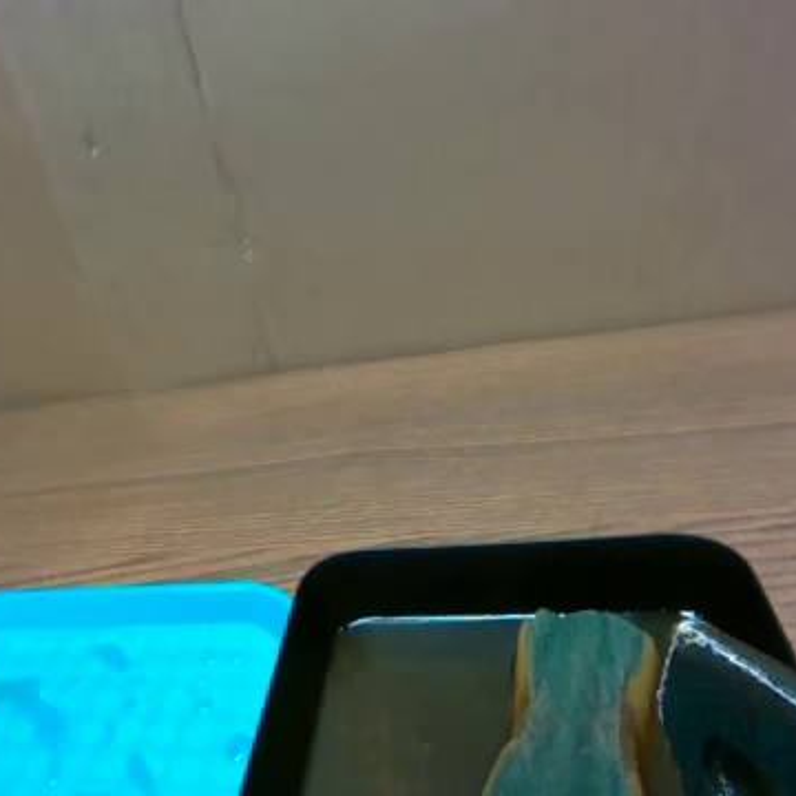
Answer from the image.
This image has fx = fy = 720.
How far to the side of the end effector does the sponge at pixel (580,686) lie?
Right: 9.6 centimetres
Would you say the end effector should go up or down, in its camera view, to point directly at the sponge at pixel (580,686)?
Down
Measured only along the gripper's pointing direction, how far away from the fingertips is the sponge at pixel (580,686)?
~12.3 centimetres
